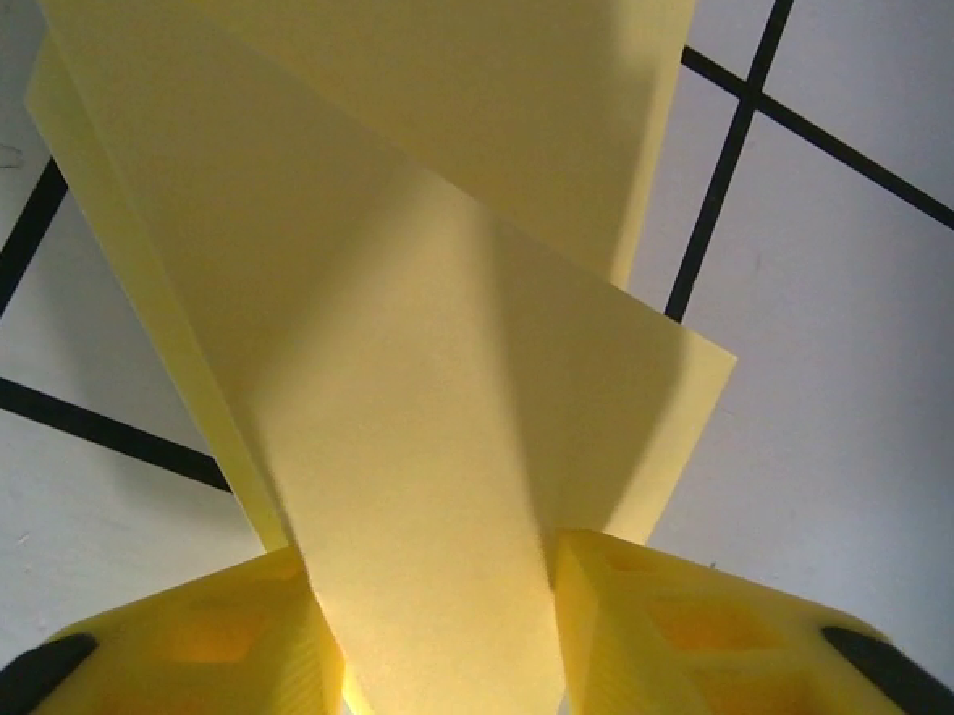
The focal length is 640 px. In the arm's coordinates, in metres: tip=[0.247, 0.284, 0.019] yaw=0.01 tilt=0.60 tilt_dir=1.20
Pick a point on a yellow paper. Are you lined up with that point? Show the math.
Yellow paper: pixel (442, 392)
Spot straight below the gripper: (450, 569)
Offset right in the image ≈ -0.002 m
Offset up in the image ≈ 0.026 m
Image right, in the arm's axes = (cos(yaw), sin(yaw)) = (cos(0.01), sin(0.01)) = (1.000, 0.010)
Image up, in the arm's axes = (-sin(yaw), cos(yaw)) = (-0.010, 1.000)
Move = offset right × image right + offset up × image up = -0.002 × (1.000, 0.010) + 0.026 × (-0.010, 1.000) = (-0.002, 0.026) m
Target = tip + move = (0.247, 0.284) + (-0.002, 0.026) = (0.245, 0.310) m
Distance to move = √((-0.002)² + 0.026²) = 0.026 m
Lined up (within 0.02 m)? 0.026 ≥ 0.02, so no
